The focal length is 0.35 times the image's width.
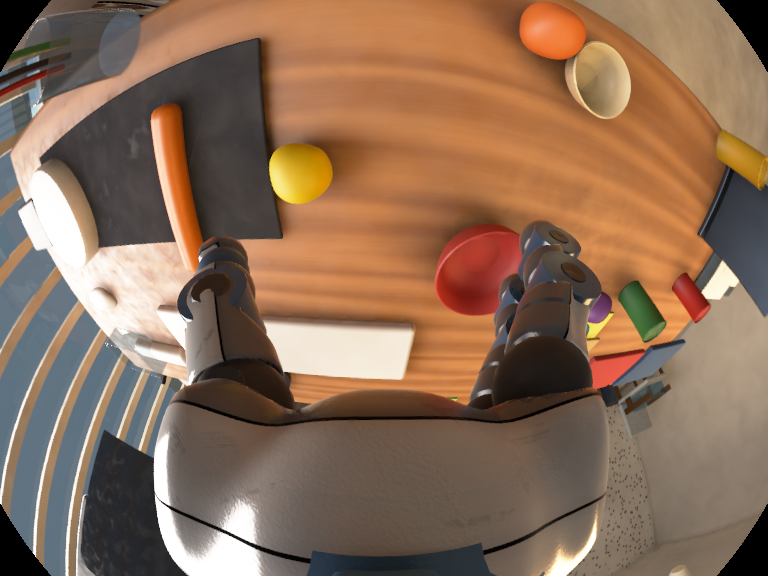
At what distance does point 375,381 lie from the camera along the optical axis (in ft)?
1.765

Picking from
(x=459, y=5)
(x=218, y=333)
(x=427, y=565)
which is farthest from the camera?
(x=459, y=5)

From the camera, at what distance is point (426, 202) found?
26.3cm

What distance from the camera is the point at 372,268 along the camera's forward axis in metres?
0.326

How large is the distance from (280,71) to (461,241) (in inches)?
9.18

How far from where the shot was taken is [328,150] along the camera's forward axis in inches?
8.85

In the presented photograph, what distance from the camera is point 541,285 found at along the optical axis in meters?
0.067

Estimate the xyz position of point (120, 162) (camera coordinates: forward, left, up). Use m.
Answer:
(0.189, 0.336, 0.160)

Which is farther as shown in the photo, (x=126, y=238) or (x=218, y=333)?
(x=126, y=238)

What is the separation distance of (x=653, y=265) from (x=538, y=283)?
1.640 ft

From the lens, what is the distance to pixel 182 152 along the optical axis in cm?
19.5

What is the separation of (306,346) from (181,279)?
23.8 cm

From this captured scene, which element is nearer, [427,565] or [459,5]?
[427,565]

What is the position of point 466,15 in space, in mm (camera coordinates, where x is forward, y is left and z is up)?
(129, -69, 228)

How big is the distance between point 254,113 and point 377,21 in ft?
0.447

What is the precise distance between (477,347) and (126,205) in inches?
24.07

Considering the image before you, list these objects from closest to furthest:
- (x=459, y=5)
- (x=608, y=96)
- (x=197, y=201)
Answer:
(x=459, y=5), (x=608, y=96), (x=197, y=201)

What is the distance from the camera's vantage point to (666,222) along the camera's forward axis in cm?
24.1

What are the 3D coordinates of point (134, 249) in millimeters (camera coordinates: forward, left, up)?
(294, 408, 63)

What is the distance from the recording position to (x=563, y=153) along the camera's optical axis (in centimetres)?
21.0

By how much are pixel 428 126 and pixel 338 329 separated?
0.945 feet

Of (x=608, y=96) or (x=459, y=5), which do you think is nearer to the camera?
(x=459, y=5)

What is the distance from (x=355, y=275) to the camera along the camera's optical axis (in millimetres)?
334
